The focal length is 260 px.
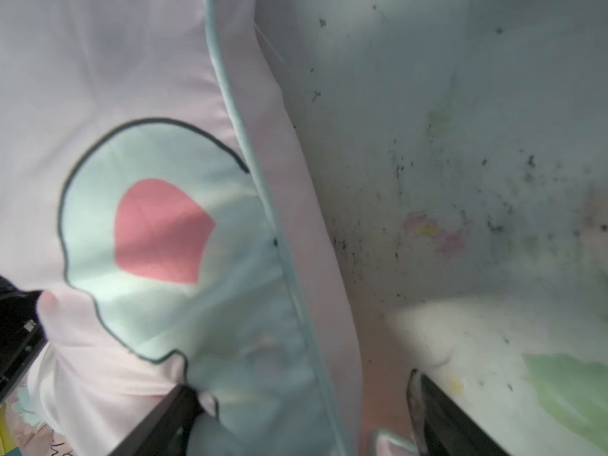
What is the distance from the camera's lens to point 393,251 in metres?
0.133

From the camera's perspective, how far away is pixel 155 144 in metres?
0.078

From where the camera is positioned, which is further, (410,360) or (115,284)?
(410,360)

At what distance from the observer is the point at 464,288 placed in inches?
4.68

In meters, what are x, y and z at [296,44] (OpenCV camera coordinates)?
(-0.004, -0.096, 0.147)

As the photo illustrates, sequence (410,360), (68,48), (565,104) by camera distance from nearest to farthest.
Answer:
(68,48) → (565,104) → (410,360)

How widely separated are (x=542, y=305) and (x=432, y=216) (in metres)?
0.052

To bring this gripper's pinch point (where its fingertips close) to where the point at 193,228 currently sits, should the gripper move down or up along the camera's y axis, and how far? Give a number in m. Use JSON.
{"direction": "up", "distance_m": 0.052}

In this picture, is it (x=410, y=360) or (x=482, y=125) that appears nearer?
(x=482, y=125)

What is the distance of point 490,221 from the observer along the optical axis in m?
0.111

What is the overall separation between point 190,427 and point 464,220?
133mm

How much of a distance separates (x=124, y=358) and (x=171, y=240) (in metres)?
0.048

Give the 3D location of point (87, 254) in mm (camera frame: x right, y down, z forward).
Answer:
(-72, 8, 82)

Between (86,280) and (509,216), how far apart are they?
0.529 feet

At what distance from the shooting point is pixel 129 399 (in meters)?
0.098

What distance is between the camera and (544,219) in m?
0.102

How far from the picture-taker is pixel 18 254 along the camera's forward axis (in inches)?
3.48

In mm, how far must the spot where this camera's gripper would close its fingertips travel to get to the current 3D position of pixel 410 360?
72

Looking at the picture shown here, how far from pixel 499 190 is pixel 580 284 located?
0.138 ft

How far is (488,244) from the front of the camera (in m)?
0.112

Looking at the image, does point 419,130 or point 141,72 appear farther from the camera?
point 419,130

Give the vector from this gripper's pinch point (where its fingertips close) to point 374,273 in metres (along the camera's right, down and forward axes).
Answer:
(0.041, -0.030, 0.046)

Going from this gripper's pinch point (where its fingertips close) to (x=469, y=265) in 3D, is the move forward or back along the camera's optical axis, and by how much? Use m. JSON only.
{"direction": "forward", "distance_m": 0.023}

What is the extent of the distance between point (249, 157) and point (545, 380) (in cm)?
14.3

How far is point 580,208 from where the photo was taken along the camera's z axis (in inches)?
3.81

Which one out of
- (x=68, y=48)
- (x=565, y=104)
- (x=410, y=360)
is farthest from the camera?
(x=410, y=360)

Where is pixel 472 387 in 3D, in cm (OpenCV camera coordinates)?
(7.9, 7.0, 12.1)
